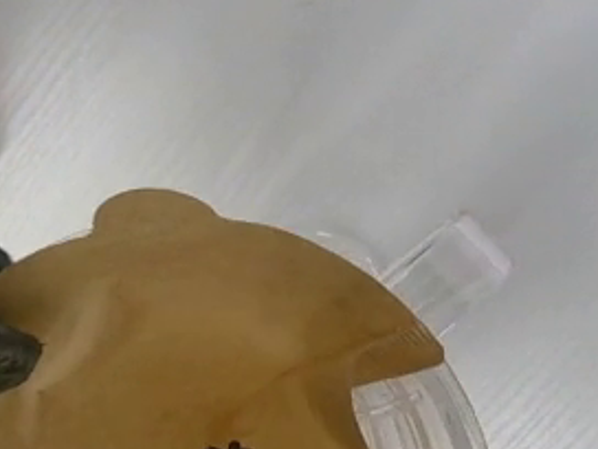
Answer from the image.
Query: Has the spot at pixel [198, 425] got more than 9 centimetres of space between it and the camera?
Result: Yes
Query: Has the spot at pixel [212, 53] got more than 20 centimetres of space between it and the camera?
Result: Yes
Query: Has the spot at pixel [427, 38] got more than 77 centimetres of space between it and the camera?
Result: No
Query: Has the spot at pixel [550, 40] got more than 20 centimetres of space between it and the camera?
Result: Yes
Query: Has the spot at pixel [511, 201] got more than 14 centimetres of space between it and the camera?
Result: Yes
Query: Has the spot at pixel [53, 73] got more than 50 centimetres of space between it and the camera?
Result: No
